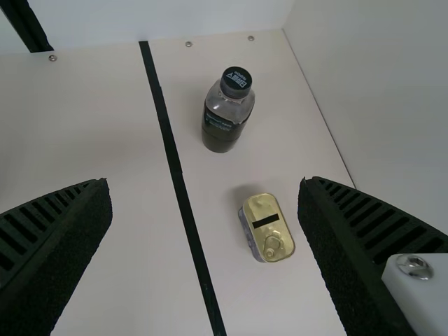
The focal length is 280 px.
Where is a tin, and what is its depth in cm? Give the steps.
Pixel: (267, 227)
Endpoints: (252, 196), (278, 260)
Span in the image = √((278 - 252)² + (260 - 196)²) = 69 px
Physical span ≈ 9.9 cm
Depth = focal length × physical span / span in the image = 280 × 9.9 / 69 = 40.2 cm
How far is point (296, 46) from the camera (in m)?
0.592
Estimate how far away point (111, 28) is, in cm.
50.4
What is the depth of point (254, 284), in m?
0.418
